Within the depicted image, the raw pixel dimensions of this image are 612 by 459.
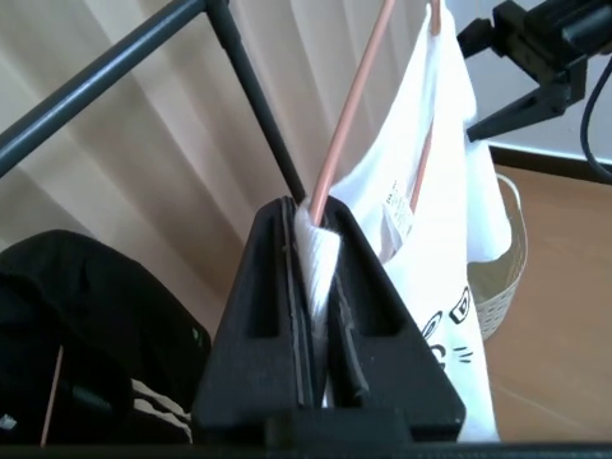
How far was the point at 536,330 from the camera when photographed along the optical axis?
123.5cm

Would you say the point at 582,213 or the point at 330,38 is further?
the point at 582,213

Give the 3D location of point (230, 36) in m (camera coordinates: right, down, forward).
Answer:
(-0.063, -0.160, 0.334)

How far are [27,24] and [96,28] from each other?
7.1cm

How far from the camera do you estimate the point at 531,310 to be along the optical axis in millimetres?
1276

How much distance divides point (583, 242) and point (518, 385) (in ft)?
1.705

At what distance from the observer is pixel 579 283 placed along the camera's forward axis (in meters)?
1.283

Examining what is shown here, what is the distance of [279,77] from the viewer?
80.5 centimetres

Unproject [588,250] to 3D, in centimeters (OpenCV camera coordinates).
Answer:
(86.9, 6.5, 133.6)

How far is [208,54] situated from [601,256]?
1295mm

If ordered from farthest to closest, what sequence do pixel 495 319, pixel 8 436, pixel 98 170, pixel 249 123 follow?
pixel 495 319 > pixel 249 123 > pixel 98 170 > pixel 8 436

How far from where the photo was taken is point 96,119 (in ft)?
1.637

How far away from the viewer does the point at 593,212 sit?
1.404 meters

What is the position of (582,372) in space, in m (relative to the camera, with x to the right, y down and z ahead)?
(0.726, 0.380, 1.139)

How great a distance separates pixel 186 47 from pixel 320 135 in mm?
459

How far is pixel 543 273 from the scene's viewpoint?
4.372ft

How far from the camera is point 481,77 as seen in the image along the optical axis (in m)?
1.386

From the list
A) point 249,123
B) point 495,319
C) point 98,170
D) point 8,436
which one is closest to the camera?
point 8,436

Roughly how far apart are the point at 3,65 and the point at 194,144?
32.4 centimetres

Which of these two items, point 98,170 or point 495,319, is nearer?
point 98,170

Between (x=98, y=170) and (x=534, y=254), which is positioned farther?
(x=534, y=254)

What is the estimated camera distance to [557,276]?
4.312ft

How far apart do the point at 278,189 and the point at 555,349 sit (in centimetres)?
90.1
